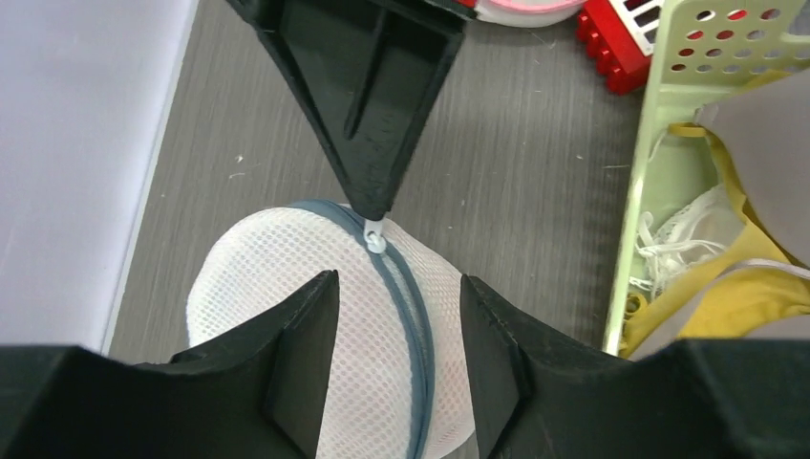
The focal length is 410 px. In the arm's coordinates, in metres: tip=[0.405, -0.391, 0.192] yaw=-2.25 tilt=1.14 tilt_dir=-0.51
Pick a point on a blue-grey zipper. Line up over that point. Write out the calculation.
Blue-grey zipper: at (389, 262)
Where the gripper would land: (425, 290)
Gap right in the image ≈ -0.014 m
Gap up in the image ≈ 0.012 m
Image right, in the arm's axes = (cos(yaw), sin(yaw)) = (cos(-2.25), sin(-2.25)) = (-0.628, -0.778)
Image up, in the arm's axes = (-sin(yaw), cos(yaw)) = (0.778, -0.628)
Move = gap right × image right + gap up × image up = -0.014 × (-0.628, -0.778) + 0.012 × (0.778, -0.628) = (0.018, 0.003) m
Goal = tip + move = (0.405, -0.391) + (0.018, 0.003) = (0.423, -0.388) m
Distance to move = √(0.018² + 0.003²) = 0.018 m
Lined up before the move (within 0.02 m)? 0.018 < 0.02, so yes
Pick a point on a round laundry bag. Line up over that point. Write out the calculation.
Round laundry bag: at (397, 408)
Where the gripper would land: (425, 290)
Gap right in the image ≈ -0.014 m
Gap up in the image ≈ -0.050 m
Image right, in the arm's axes = (cos(yaw), sin(yaw)) = (cos(-2.25), sin(-2.25)) = (-0.628, -0.778)
Image up, in the arm's axes = (-sin(yaw), cos(yaw)) = (0.778, -0.628)
Move = gap right × image right + gap up × image up = -0.014 × (-0.628, -0.778) + (-0.050) × (0.778, -0.628) = (-0.030, 0.042) m
Goal = tip + move = (0.405, -0.391) + (-0.030, 0.042) = (0.375, -0.349) m
Distance to move = √((-0.030)² + 0.042²) = 0.052 m
Lined up before the move (within 0.02 m)? 0.052 ≥ 0.02, so no
